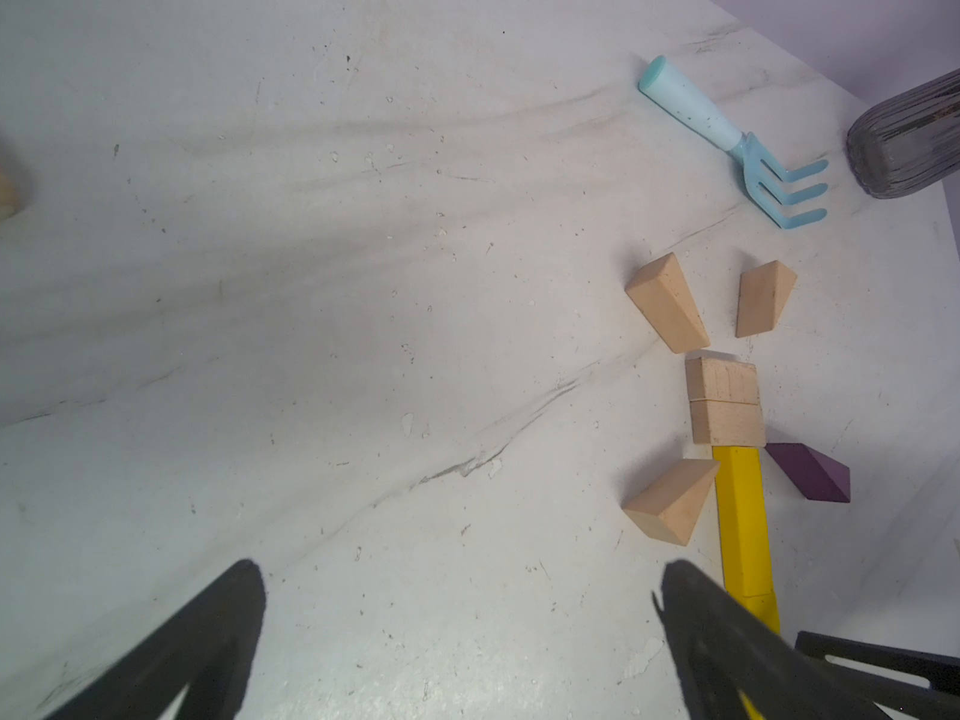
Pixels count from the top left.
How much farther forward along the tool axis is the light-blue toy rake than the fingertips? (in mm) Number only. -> 322
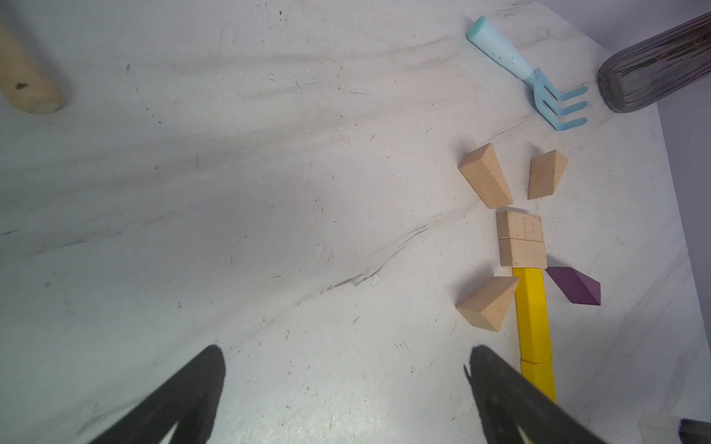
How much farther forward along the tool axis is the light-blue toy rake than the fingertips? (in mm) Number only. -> 312
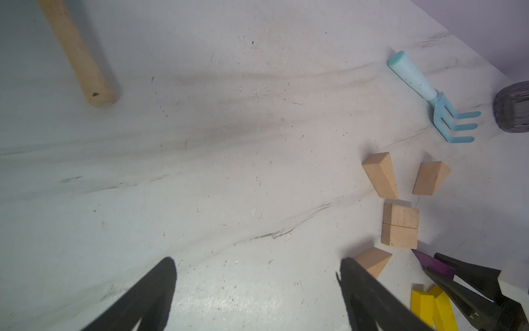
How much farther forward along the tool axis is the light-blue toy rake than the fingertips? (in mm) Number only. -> 276
